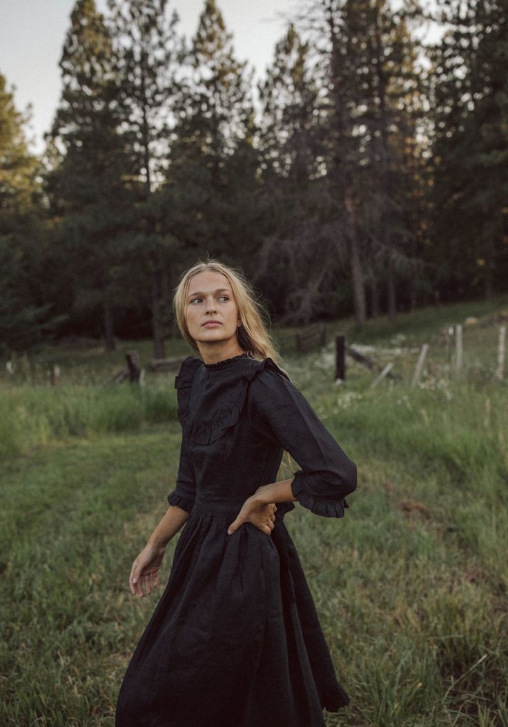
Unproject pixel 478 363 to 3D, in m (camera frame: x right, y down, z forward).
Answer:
(4.40, 0.01, 9.80)

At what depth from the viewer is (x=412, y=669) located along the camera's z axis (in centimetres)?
250

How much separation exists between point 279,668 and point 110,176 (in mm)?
20081

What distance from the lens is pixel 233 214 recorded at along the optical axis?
22188 millimetres

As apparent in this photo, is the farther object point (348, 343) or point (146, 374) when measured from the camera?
point (348, 343)

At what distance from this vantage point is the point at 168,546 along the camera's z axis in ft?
14.0

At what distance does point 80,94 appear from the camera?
19.6m

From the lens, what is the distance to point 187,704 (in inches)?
61.6

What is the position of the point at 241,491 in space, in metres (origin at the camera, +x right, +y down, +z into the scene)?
(-0.04, 0.42, 1.65)

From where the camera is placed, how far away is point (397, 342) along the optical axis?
692 inches

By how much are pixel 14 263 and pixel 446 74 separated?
21.3 m

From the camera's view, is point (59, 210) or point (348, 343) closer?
point (348, 343)

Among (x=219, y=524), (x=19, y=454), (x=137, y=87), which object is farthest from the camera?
(x=137, y=87)

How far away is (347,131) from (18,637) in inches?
790

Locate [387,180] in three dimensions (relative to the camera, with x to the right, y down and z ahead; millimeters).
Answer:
(6165, -8459, 23094)

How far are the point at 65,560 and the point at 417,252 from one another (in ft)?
108

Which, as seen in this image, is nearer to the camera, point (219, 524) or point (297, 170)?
point (219, 524)

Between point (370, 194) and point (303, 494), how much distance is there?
19.8 m

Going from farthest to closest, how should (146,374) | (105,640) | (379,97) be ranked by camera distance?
(379,97) > (146,374) > (105,640)

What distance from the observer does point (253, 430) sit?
1.62m

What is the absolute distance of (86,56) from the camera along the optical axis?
21.4 m

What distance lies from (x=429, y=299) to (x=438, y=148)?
1565cm

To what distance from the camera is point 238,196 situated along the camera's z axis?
22.0 metres
